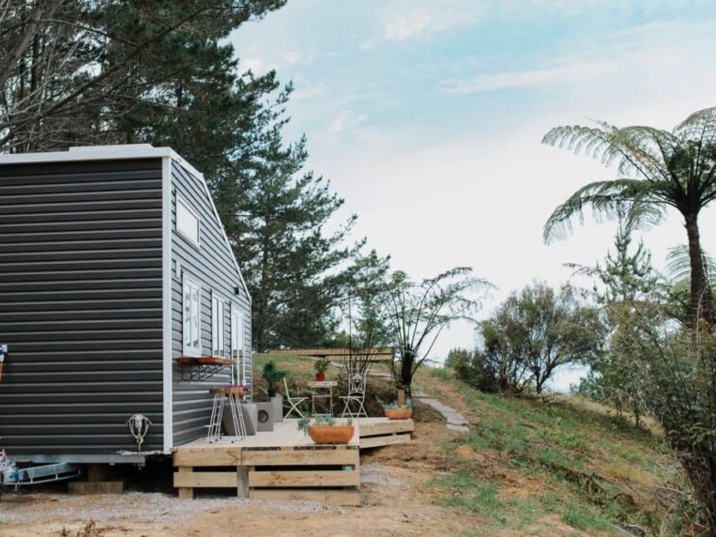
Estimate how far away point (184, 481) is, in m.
8.55
